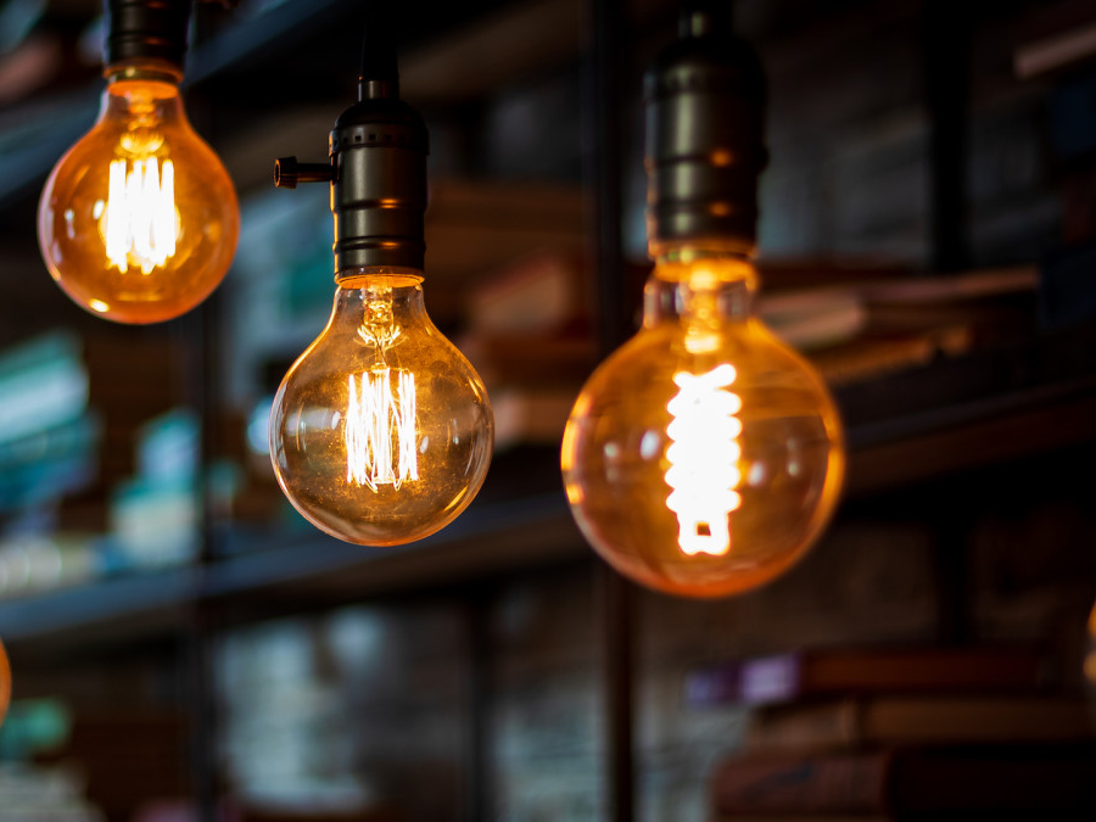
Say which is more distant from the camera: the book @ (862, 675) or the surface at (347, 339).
It would be the book @ (862, 675).
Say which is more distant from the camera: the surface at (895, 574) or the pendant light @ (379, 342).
It would be the surface at (895, 574).
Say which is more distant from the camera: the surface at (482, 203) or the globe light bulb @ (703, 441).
It would be the surface at (482, 203).
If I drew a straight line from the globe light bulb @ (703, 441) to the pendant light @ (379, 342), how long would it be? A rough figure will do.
It comes to 13 centimeters.
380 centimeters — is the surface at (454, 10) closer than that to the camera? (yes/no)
yes
